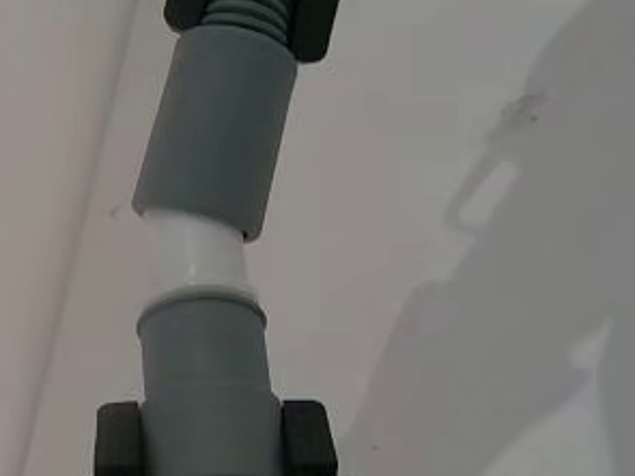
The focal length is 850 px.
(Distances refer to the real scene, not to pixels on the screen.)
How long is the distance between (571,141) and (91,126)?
44.7 cm

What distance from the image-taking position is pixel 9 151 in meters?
0.612

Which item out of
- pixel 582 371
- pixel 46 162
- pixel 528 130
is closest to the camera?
pixel 582 371

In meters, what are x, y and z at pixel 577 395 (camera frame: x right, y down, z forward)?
(0.080, 0.050, 0.275)

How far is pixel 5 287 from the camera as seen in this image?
1.872ft

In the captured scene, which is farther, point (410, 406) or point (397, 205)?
point (397, 205)

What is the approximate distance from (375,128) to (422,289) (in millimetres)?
132

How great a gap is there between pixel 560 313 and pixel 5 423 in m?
0.383

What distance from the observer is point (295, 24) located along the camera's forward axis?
192 mm

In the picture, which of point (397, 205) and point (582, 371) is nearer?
point (582, 371)

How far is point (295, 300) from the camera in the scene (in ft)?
1.272

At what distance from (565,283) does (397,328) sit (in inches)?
2.50

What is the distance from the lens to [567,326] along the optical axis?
0.983 feet

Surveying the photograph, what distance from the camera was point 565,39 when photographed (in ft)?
1.356

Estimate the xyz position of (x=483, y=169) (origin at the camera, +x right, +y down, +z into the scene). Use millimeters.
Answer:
(69, -28, 385)

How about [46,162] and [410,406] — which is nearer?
[410,406]

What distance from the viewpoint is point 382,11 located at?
0.540 metres

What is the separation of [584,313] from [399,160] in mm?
147

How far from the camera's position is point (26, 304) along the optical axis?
0.583 m

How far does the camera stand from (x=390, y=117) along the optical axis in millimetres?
455

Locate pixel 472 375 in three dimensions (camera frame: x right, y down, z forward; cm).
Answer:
(5.3, 4.8, 30.1)

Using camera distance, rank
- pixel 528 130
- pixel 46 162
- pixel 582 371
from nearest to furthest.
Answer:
pixel 582 371 < pixel 528 130 < pixel 46 162

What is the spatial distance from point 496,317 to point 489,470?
66 mm
